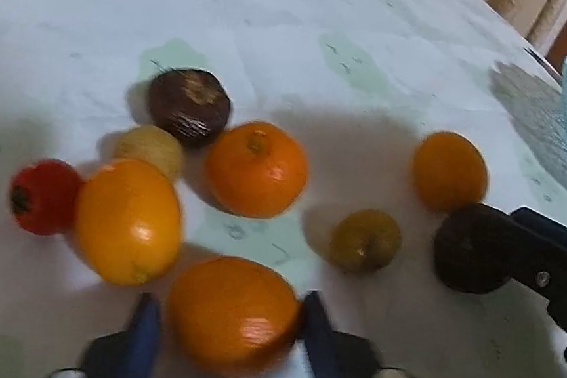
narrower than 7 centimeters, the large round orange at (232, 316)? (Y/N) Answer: Y.
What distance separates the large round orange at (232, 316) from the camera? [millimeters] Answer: 103 millimeters.
